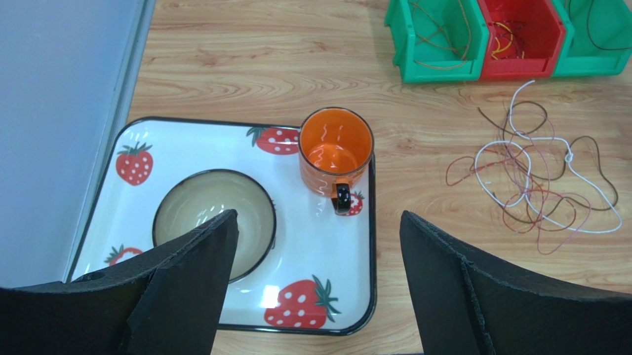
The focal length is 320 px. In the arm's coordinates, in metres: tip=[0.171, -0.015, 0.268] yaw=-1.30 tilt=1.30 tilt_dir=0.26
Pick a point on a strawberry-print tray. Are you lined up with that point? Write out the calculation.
Strawberry-print tray: pixel (306, 294)
Spot straight below the gripper: (310, 284)
Error right in the image: about -0.004 m
Error up in the image: about -0.010 m
Image right, in the arm's axes = (cos(yaw), sin(yaw)) = (cos(-1.30), sin(-1.30)) = (0.267, -0.964)
Image up, in the arm's axes = (-sin(yaw), cos(yaw)) = (0.964, 0.267)
Move = error right * image right + error up * image up = -0.004 * (0.267, -0.964) + (-0.010) * (0.964, 0.267) = (-0.011, 0.001) m
New position = tip + move = (0.171, -0.015) + (-0.011, 0.001) = (0.160, -0.014) m
Distance to move = sqrt((-0.011)^2 + 0.001^2) = 0.011 m
Lined up (within 0.02 m)? 0.011 < 0.02, so yes
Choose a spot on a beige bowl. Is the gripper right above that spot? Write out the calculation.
Beige bowl: pixel (220, 190)
Spot straight below the gripper: (310, 284)
Error right in the image: about -0.107 m
Error up in the image: about 0.097 m
Image right, in the arm's axes = (cos(yaw), sin(yaw)) = (cos(-1.30), sin(-1.30)) = (0.267, -0.964)
Image up, in the arm's axes = (-sin(yaw), cos(yaw)) = (0.964, 0.267)
Move = error right * image right + error up * image up = -0.107 * (0.267, -0.964) + 0.097 * (0.964, 0.267) = (0.065, 0.129) m
New position = tip + move = (0.171, -0.015) + (0.065, 0.129) = (0.236, 0.114) m
Distance to move = sqrt(0.065^2 + 0.129^2) = 0.144 m
Lined up (within 0.02 m)? 0.144 >= 0.02, so no
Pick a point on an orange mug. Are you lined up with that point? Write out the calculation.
Orange mug: pixel (336, 142)
Spot straight below the gripper: (310, 284)
Error right in the image: about 0.032 m
Error up in the image: about 0.187 m
Image right, in the arm's axes = (cos(yaw), sin(yaw)) = (cos(-1.30), sin(-1.30)) = (0.267, -0.964)
Image up, in the arm's axes = (-sin(yaw), cos(yaw)) = (0.964, 0.267)
Move = error right * image right + error up * image up = 0.032 * (0.267, -0.964) + 0.187 * (0.964, 0.267) = (0.189, 0.019) m
New position = tip + move = (0.171, -0.015) + (0.189, 0.019) = (0.360, 0.004) m
Distance to move = sqrt(0.189^2 + 0.019^2) = 0.190 m
Lined up (within 0.02 m)? 0.190 >= 0.02, so no
